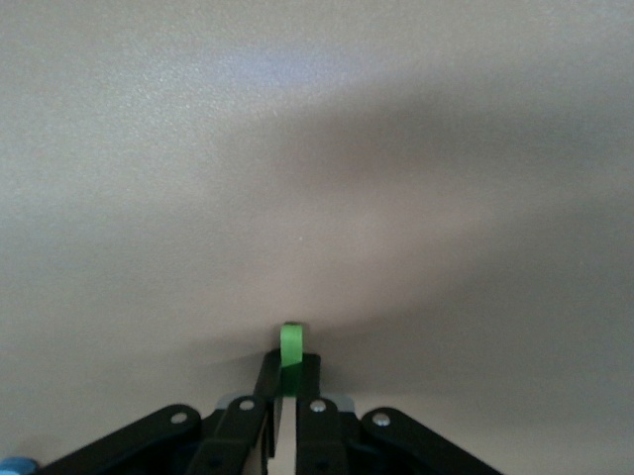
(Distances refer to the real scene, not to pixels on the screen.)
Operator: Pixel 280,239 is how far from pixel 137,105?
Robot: 0.068 m
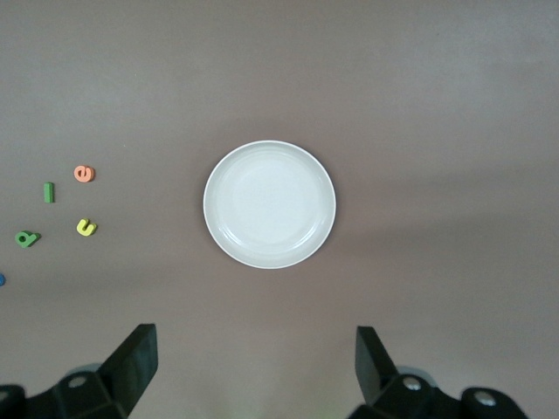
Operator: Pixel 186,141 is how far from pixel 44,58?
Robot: 0.228 m
